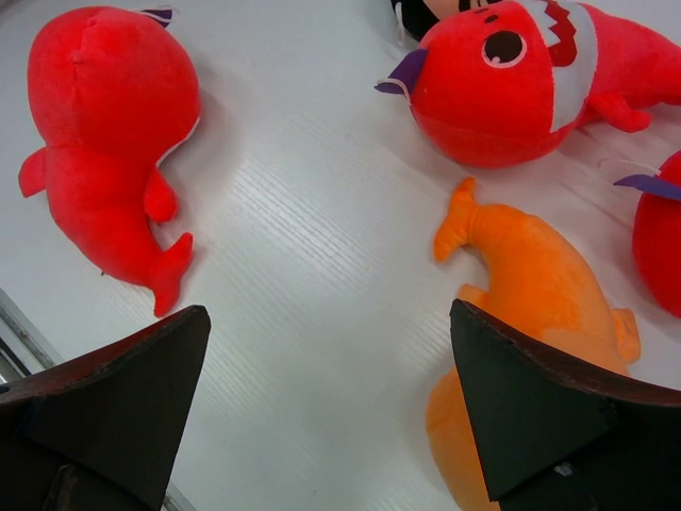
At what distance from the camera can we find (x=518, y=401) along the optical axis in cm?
9.2

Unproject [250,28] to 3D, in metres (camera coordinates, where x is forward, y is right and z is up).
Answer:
(0.381, -0.084, 0.210)

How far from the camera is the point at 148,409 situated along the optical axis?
0.339 ft

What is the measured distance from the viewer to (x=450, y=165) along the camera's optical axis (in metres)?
0.332

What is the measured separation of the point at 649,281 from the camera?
0.265 metres

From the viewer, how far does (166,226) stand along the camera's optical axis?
13.53 inches

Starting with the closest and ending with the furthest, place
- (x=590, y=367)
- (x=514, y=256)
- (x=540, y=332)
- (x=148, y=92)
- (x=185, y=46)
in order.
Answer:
(x=590, y=367) → (x=540, y=332) → (x=514, y=256) → (x=148, y=92) → (x=185, y=46)

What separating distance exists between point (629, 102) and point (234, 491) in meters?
0.385

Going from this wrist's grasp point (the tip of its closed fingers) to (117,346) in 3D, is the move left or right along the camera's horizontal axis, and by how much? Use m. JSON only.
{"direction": "left", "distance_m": 0.050}

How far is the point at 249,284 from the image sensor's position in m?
0.326

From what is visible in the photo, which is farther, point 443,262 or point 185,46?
point 185,46

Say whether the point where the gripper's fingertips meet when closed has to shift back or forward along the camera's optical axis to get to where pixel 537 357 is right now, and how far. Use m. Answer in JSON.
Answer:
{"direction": "back", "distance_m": 0.057}

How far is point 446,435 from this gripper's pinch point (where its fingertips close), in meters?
0.125

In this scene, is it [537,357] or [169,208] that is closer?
[537,357]

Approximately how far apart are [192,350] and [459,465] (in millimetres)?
156

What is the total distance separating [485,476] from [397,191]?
244 millimetres

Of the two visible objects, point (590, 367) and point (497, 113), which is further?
point (497, 113)

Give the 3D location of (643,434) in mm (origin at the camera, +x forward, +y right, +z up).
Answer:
(54, 39, -23)

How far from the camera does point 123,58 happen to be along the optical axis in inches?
10.69

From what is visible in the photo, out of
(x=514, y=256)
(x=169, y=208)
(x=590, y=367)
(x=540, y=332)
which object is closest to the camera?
(x=590, y=367)

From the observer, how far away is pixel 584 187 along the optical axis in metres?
0.316

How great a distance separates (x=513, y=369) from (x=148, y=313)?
0.304 metres

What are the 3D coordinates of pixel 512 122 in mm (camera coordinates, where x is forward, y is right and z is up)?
(245, 99, 80)

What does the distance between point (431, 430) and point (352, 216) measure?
0.540 feet

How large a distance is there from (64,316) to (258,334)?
0.534 ft

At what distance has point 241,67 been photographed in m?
0.372

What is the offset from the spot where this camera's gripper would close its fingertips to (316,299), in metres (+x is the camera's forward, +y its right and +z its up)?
(0.169, -0.015, -0.012)
